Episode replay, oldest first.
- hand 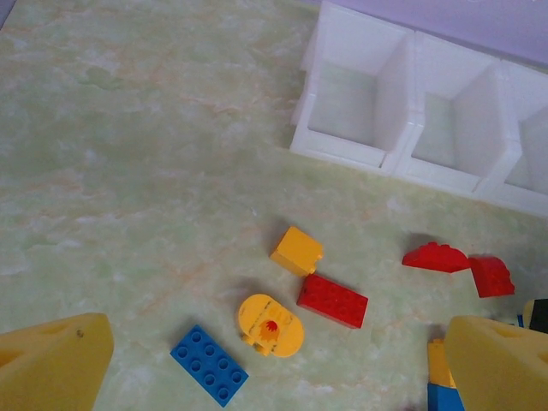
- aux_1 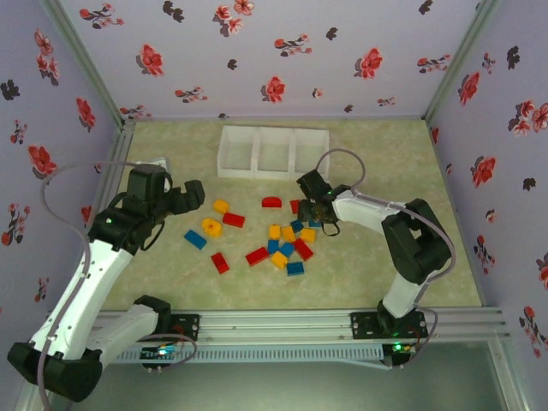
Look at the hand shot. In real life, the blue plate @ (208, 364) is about 64 mm long.
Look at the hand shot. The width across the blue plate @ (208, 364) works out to 33 mm.
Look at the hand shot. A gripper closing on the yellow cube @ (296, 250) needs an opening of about 41 mm.
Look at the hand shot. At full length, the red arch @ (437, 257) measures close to 65 mm.
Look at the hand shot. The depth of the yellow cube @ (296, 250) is 329 mm.
